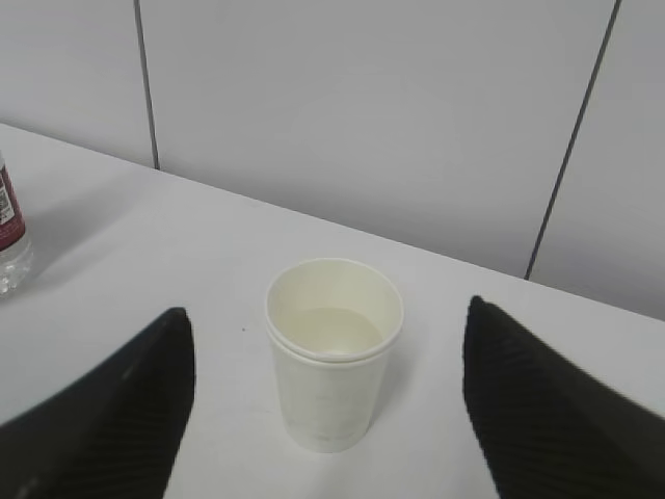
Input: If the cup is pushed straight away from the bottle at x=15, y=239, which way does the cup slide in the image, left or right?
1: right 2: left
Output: 1: right
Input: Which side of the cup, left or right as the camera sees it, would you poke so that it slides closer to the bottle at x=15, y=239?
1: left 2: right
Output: 2: right
